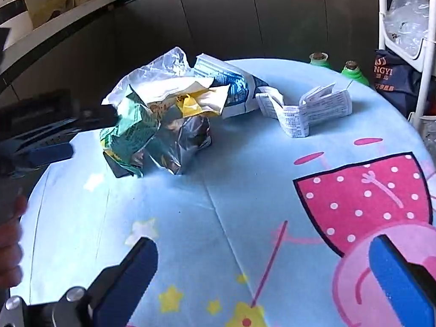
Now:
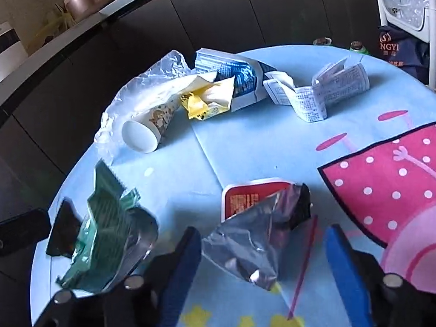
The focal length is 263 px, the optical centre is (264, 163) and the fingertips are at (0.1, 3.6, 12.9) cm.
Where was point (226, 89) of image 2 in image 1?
[220, 95]
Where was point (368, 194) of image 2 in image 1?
[334, 209]
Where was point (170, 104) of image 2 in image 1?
[167, 101]
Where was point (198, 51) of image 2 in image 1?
[198, 56]
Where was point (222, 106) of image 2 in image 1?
[214, 110]
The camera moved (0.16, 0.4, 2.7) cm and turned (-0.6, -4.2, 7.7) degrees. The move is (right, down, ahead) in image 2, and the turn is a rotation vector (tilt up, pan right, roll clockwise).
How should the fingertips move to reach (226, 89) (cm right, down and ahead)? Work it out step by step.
Same point in image 1: (220, 95)
Lens distortion: small
With the camera's turn undone = (220, 95) rotated by (0.6, 4.2, -7.7) degrees = (231, 98)
Disparity in y = 98 − 89 = 9 px, too small to triangulate
Estimated depth ≈ 25.9 cm
Right of the camera ≈ -3.9 cm
Down from the camera ≈ -7.6 cm
From the fingertips = (right, down, depth) − fingertips = (-3.9, -7.6, 25.9) − (0.1, 3.6, 12.9) = (-4.0, -11.2, 13.0) cm
Between the fingers? no
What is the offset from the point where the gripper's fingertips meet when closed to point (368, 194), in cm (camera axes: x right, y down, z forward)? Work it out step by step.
Same point in image 1: (334, 209)
Lens distortion: small
With the camera's turn undone = (334, 209) rotated by (0.6, 4.2, -7.7) degrees = (360, 196)
Disparity in x = 360 − 368 = -8 px, too small to triangulate
Estimated depth ≈ 18.2 cm
Right of the camera ≈ 7.6 cm
Down from the camera ≈ 2.3 cm
From the fingertips = (right, down, depth) − fingertips = (7.6, 2.3, 18.2) − (0.1, 3.6, 12.9) = (7.5, -1.3, 5.3) cm
Between the fingers? no
